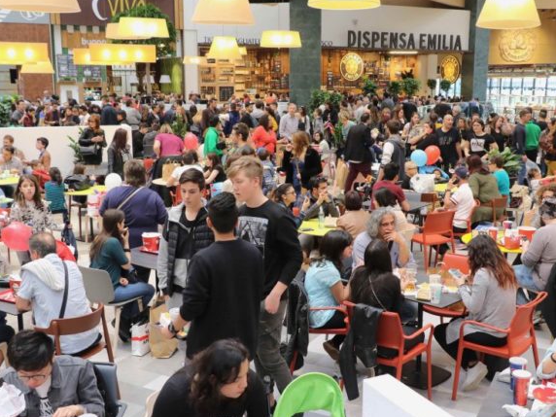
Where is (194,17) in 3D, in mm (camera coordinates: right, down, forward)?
(-775, -1778, 6296)

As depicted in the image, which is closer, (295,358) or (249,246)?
(249,246)

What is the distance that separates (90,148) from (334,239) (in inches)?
287

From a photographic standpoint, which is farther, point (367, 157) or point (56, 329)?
point (367, 157)

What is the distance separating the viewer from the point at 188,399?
2841 mm

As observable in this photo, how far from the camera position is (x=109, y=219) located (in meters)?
5.35

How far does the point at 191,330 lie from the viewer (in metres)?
3.65

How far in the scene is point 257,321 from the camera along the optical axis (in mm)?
3710

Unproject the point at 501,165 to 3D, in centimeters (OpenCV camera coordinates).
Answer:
(281, -54, 840)

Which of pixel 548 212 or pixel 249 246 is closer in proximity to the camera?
pixel 249 246

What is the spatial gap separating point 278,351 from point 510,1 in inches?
143

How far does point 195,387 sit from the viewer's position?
281 centimetres

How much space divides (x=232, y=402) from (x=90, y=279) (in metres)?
2.56

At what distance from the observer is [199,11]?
620 centimetres

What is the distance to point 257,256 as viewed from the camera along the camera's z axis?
3.60m

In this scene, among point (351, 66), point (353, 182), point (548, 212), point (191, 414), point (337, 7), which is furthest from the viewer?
point (351, 66)

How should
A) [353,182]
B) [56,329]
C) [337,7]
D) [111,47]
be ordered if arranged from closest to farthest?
[56,329] → [337,7] → [353,182] → [111,47]

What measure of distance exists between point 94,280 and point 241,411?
8.28 ft

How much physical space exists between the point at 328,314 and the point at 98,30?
63.0 feet

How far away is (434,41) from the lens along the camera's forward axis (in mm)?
22109

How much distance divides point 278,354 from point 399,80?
19591mm

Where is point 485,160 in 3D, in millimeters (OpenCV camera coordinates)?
(3137, -720, 10089)

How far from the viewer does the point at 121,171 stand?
31.9 ft
